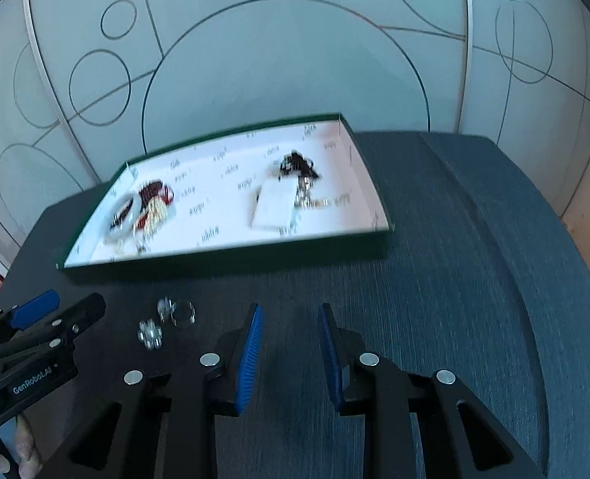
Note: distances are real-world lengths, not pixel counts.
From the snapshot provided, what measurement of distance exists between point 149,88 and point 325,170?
0.311 m

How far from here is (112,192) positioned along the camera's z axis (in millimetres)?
293

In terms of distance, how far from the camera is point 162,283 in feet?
0.645

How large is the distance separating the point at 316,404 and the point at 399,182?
0.715 feet

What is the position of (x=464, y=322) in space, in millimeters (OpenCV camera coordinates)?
(117, 56, 139)

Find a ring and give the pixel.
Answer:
[177, 310]

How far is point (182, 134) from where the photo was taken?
0.370m

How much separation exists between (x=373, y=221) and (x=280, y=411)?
161 millimetres

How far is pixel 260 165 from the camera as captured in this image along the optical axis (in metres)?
0.294

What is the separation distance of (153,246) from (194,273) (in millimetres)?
77

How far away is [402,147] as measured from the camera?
0.291 meters

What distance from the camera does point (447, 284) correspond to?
0.161 metres

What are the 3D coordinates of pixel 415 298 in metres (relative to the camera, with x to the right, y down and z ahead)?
(0.084, 0.040, 0.159)

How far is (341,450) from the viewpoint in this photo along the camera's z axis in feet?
0.334

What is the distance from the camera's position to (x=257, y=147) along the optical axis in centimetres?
32.6

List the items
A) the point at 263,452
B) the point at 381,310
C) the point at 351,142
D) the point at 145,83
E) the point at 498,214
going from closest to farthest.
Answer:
the point at 263,452
the point at 381,310
the point at 498,214
the point at 351,142
the point at 145,83

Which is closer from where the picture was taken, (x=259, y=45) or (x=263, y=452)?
(x=263, y=452)

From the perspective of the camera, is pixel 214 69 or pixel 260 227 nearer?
pixel 260 227
